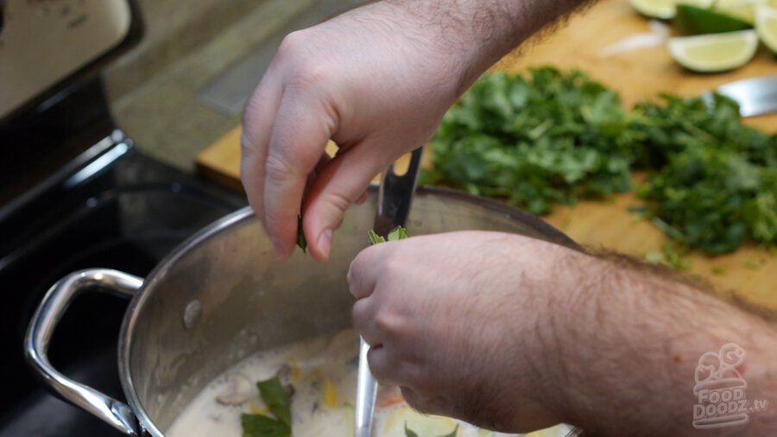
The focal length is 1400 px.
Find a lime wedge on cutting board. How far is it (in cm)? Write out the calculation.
Location: (714, 50)
Opposite edges: (669, 53), (757, 47)
Size in the image = √((757 - 669)² + (53 - 47)²) = 88 px
Real size ≈ 5.3 cm
Distance from the camera = focal length × real size / size in the image = 1400 × 5.3 / 88 = 84.3 cm
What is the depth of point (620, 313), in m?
0.46
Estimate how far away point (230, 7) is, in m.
0.89
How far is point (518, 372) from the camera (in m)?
0.46
